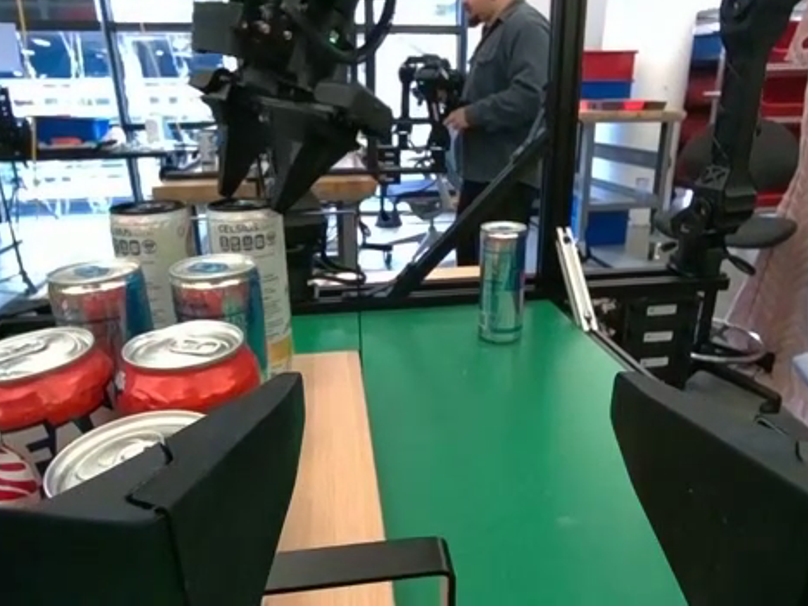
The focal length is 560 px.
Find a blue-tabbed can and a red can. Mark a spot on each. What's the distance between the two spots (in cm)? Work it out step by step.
Blue-tabbed can: at (503, 235), depth ≈ 65.3 cm
Red can: at (189, 363), depth ≈ 25.3 cm
Difference across the image ≈ 23.5 cm
Depth difference = 65.3 - 25.3 = 40.0 cm
Total distance = √(difference across the image² + depth difference²) = √(23.5² + 40.0²) = 46.4 cm
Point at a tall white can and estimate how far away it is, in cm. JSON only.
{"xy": [242, 223], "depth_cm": 41.1}
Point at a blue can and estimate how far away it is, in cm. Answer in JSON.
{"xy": [216, 278], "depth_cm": 33.6}
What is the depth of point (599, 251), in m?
4.517
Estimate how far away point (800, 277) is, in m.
2.460
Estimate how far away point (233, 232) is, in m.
0.411
